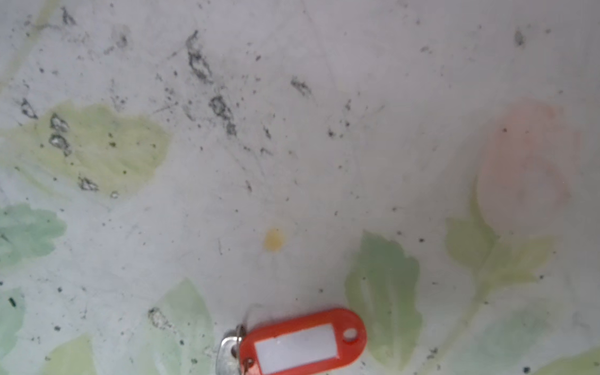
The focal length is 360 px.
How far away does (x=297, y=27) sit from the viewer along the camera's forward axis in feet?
0.377

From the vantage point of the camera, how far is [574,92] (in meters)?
0.127

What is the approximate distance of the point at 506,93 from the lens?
125mm

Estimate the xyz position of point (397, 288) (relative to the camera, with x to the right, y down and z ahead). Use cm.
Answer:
(3.5, 3.5, 13.2)

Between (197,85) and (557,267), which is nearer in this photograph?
(197,85)

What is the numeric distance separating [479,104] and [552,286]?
0.069 m

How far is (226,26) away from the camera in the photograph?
11.3cm

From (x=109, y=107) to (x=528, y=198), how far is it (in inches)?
5.66

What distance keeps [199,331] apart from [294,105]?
0.083 meters

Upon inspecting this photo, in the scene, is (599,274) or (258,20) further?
(599,274)

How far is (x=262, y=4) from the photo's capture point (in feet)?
0.370

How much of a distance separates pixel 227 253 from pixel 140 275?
0.033m

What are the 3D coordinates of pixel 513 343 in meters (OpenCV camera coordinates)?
(0.080, 0.056, 0.140)

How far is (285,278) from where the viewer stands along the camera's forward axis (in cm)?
12.7

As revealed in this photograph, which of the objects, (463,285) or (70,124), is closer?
(70,124)

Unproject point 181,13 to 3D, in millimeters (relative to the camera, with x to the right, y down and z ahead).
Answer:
(-37, -50, 111)

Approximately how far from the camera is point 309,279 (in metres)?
0.128

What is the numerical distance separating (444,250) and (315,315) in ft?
0.167

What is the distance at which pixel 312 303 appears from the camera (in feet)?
0.427

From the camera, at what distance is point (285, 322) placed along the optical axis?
0.130m
